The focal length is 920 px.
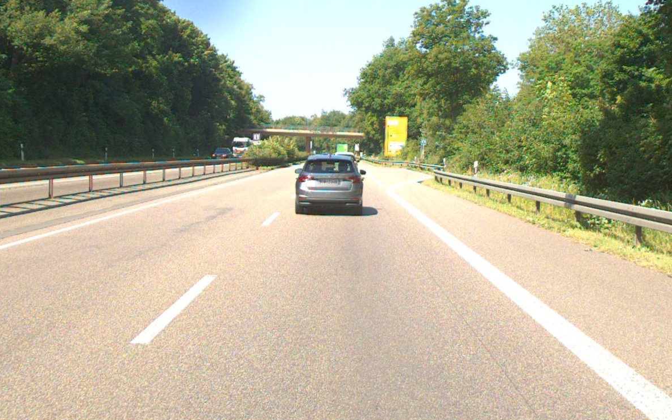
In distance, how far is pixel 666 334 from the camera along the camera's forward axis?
26.7 feet

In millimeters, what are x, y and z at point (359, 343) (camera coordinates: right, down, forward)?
(194, 1039, 7569)

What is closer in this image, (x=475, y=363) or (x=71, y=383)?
(x=71, y=383)

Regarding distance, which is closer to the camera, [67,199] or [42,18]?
[67,199]

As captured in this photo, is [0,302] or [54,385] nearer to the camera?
[54,385]

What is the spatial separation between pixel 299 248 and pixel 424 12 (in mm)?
57515

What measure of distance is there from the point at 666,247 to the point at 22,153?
53526 millimetres

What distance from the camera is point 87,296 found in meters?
10.0

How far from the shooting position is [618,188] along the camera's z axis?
70.1 feet

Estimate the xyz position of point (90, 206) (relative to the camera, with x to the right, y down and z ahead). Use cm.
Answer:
(-653, -10, 2472)

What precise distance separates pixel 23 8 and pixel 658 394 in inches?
2603

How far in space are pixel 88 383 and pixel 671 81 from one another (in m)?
13.6

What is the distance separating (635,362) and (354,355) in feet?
7.04

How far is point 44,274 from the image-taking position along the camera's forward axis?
38.1ft

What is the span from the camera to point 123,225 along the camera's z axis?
19.0 meters

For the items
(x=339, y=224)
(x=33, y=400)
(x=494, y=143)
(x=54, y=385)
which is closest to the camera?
(x=33, y=400)

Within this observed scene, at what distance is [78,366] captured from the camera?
673 centimetres

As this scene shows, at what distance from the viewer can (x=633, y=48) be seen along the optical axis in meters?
60.7

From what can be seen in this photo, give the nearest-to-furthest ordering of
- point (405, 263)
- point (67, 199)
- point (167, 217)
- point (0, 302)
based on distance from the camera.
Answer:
point (0, 302) → point (405, 263) → point (167, 217) → point (67, 199)

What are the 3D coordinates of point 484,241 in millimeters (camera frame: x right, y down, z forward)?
(2696, 548, 16685)

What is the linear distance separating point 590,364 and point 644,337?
113cm

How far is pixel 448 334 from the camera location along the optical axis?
806 centimetres

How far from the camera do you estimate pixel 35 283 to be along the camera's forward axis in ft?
35.6
